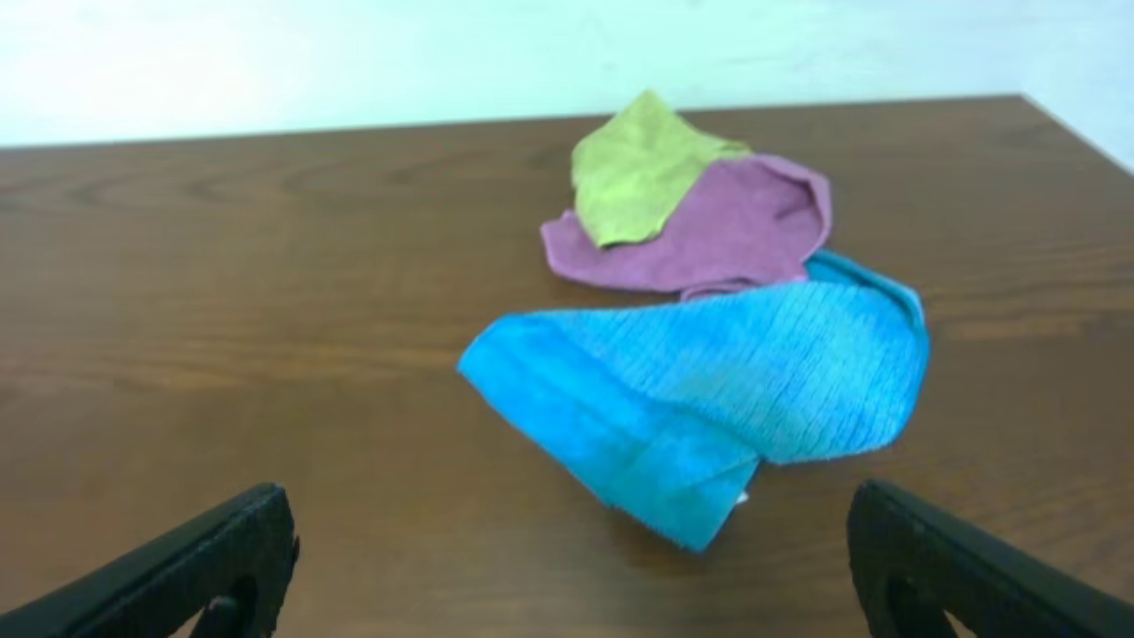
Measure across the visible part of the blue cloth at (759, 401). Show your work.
True size ≈ 24.2 cm
Edges: (540, 446), (924, 368)
Size in the image = √((924 − 540)² + (446 − 368)²) = 392 px
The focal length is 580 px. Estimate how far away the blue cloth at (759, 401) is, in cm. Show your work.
Distance = focal length × true size / size in the image = 580 × 24.2 / 392 = 35.8 cm
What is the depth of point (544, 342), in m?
0.388
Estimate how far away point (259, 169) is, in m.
0.569
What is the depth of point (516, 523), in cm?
31.1
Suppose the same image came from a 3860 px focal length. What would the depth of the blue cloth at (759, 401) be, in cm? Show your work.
Distance = focal length × true size / size in the image = 3860 × 24.2 / 392 = 238.3 cm
